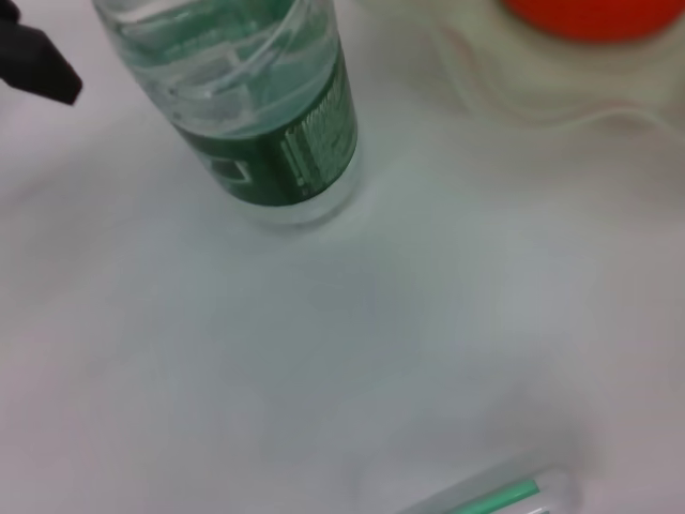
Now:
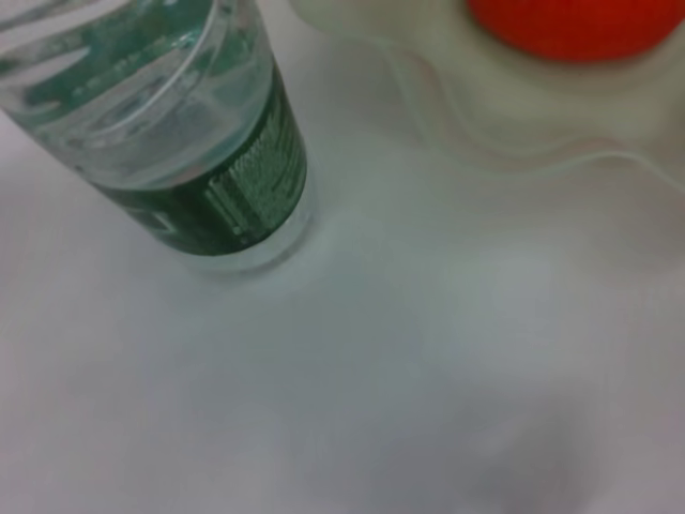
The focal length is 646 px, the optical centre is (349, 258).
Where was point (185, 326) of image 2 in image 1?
[248, 272]
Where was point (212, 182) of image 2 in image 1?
[287, 133]
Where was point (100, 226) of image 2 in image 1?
[172, 186]
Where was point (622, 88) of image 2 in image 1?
[639, 66]
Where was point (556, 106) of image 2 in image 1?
[579, 82]
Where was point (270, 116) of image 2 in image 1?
[335, 79]
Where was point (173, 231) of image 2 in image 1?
[248, 181]
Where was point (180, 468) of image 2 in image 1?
[244, 392]
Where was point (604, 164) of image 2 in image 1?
[622, 134]
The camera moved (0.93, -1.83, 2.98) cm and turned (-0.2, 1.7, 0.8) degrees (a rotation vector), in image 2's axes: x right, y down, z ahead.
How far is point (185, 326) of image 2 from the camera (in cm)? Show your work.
In image 1: (248, 272)
Lens distortion: small
Corrected for the turn = (248, 272) rotated by (0.2, -1.7, -0.8) degrees = (228, 271)
Parallax in y = 271 - 326 = -55 px
Pixels from centre = 271 - 258 = 13 px
Depth = (focal length * move down - pixels from centre * move ahead) / parallax = (646 * (-1.83) - 13 * 2.98) / (-55) = (-1182.18 - 38.74) / (-55) = -1220.92 / (-55) = 22.2 cm
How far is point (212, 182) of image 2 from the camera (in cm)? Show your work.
In image 1: (287, 133)
Lens distortion: small
Corrected for the turn = (287, 133) rotated by (0.2, -1.7, -0.8) degrees = (266, 131)
Parallax in x = 266 - 212 = 54 px
Pixels from centre = 266 - 349 = -83 px
Depth = (focal length * move right - pixels from centre * move ahead) / parallax = (646 * 0.93 - (-83) * 2.98) / 54 = (600.78 - (-247.34)) / 54 = 848.12 / 54 = 15.7 cm
